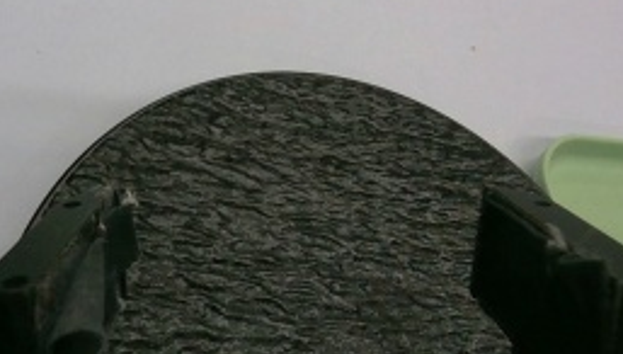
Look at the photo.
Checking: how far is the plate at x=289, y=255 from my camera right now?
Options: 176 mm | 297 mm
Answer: 176 mm
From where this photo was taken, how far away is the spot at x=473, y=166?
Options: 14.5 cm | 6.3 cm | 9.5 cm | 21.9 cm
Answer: 21.9 cm
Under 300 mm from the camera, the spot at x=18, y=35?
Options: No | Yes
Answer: Yes
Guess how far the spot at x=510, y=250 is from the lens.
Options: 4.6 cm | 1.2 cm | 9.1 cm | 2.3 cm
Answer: 9.1 cm
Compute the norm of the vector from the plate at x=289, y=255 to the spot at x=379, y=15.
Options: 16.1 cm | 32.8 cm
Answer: 16.1 cm
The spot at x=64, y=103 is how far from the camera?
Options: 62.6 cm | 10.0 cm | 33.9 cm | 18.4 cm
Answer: 18.4 cm
